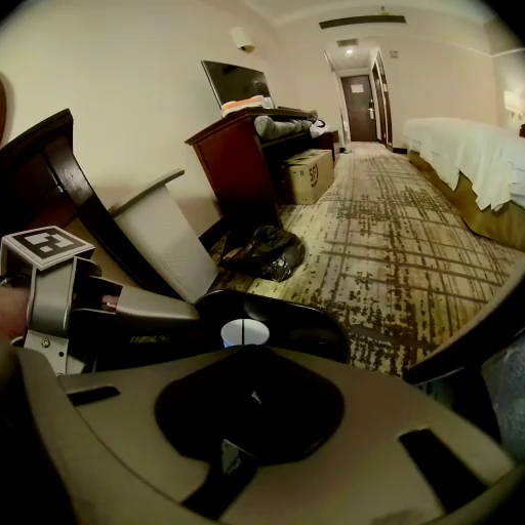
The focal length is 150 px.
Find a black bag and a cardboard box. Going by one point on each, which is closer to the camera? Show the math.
Black bag: pixel (272, 254), depth ≈ 65.1 cm
Cardboard box: pixel (307, 177), depth ≈ 95.9 cm
Depths: 65.1 < 95.9
Closer to the camera: black bag
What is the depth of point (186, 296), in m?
0.66
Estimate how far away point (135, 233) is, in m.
0.43
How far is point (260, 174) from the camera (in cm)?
72.6
